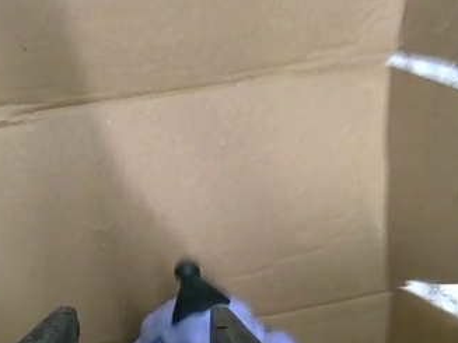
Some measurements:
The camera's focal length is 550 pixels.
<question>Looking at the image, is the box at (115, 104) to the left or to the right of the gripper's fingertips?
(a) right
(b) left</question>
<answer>b</answer>
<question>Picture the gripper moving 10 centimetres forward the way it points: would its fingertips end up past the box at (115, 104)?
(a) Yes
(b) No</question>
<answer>a</answer>
